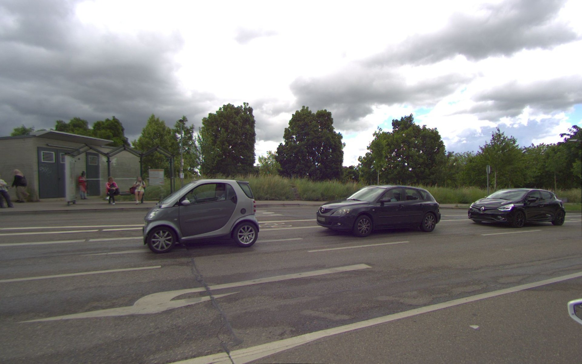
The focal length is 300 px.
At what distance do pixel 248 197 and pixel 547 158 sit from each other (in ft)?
139

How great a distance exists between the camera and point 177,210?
636 centimetres

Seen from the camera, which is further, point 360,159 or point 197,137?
point 360,159

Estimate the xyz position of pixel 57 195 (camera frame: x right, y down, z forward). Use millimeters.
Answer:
(-13820, 647, 17467)

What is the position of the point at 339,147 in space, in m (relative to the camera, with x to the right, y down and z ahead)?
(5.02, -3.85, 32.39)

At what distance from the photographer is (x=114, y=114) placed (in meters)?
39.8

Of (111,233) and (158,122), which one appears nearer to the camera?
(111,233)

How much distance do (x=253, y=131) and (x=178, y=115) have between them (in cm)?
1013

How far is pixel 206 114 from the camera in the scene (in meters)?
31.0

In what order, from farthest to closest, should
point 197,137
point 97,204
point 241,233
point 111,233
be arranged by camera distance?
point 197,137 > point 97,204 > point 111,233 > point 241,233

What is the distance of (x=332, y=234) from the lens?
8.19m

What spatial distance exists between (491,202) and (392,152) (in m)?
21.3

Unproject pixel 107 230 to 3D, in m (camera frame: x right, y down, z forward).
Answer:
(-5.04, 1.20, 8.11)

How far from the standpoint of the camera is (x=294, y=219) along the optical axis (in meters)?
10.7

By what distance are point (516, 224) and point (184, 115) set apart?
72.0ft

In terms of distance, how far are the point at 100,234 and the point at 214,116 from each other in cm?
2482

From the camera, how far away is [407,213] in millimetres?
9186

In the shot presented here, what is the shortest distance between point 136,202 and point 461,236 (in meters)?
13.5

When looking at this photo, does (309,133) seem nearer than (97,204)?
No

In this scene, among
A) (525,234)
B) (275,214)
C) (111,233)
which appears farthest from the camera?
(275,214)

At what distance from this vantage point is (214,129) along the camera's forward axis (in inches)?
1196

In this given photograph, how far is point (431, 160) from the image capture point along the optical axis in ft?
110

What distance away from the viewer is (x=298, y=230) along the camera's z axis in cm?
846
